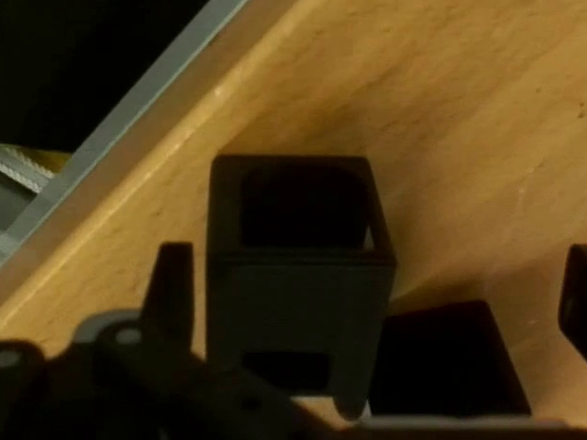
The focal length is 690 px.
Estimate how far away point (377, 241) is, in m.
0.161
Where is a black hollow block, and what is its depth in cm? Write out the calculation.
Position in the image: (291, 302)
Edge pixels: (206, 283), (390, 288)
Size in pixels = √((390 - 206)² + (288 - 283)²) = 184 px
True size ≈ 4.2 cm
Depth = focal length · true size / size in pixels = 690 · 4.2 / 184 = 15.8 cm
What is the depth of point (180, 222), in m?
0.208
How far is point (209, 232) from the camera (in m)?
0.161
